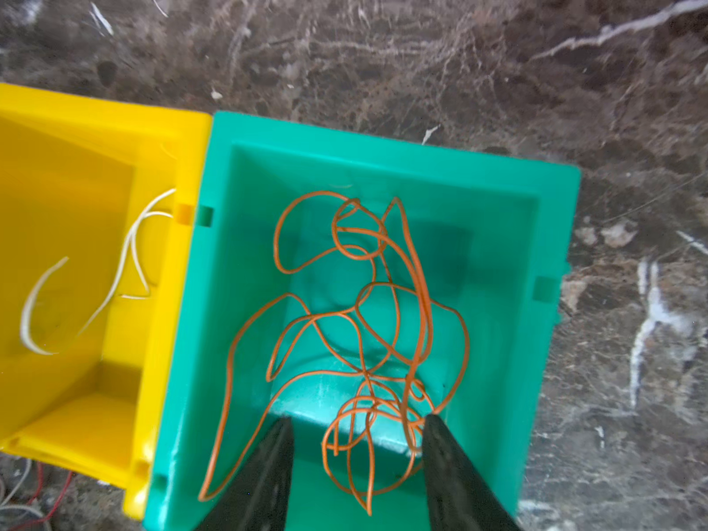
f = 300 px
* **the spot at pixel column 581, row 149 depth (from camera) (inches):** 6.1
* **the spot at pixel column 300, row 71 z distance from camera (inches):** 7.1
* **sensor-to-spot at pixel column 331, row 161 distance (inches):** 3.9
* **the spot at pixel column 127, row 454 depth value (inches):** 6.2
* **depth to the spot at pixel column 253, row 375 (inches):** 5.8
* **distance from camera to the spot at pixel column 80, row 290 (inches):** 7.1
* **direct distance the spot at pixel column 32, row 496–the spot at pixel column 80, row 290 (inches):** 6.3
